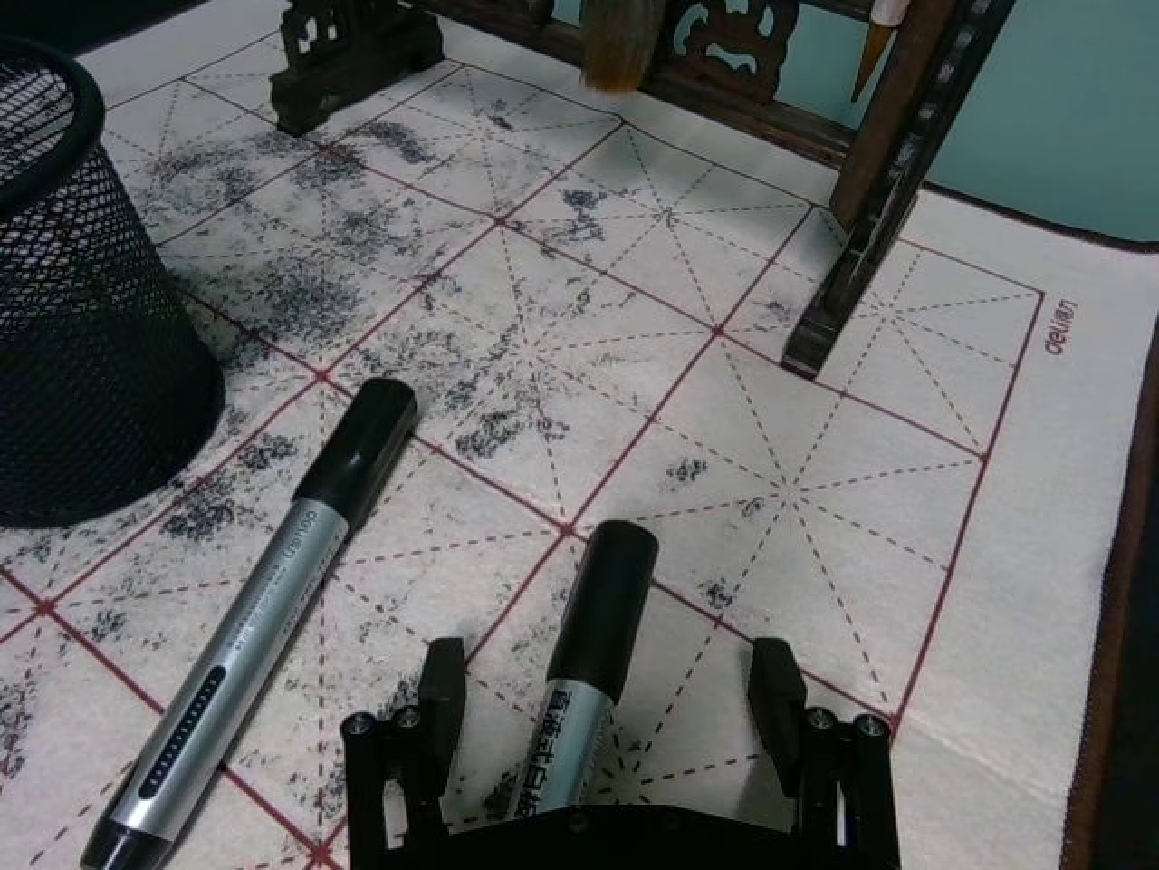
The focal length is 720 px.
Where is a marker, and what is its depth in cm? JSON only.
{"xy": [154, 802], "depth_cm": 14.6}
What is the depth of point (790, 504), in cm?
21.3
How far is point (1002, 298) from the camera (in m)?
0.27
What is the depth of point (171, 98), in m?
0.33
